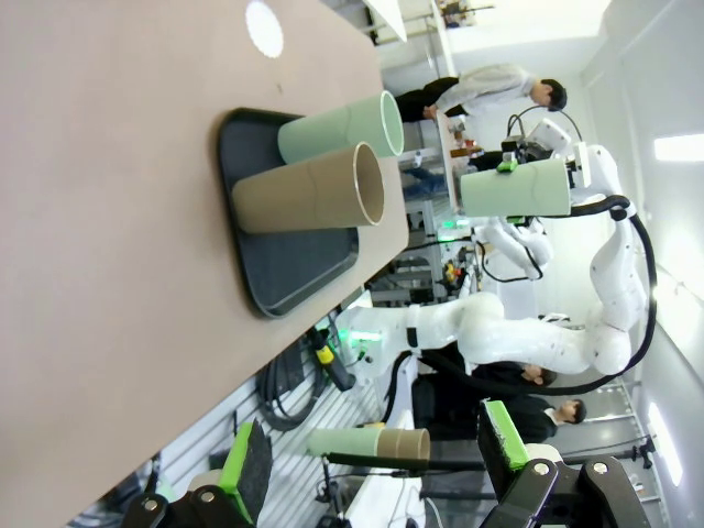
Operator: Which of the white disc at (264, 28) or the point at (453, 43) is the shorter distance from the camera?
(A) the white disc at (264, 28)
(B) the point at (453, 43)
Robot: (A)
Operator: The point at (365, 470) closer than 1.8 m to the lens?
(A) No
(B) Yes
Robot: (B)
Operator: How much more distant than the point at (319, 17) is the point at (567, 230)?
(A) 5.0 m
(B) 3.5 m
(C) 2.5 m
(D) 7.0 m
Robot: (B)
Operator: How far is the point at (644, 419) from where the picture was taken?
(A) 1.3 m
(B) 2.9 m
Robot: (B)
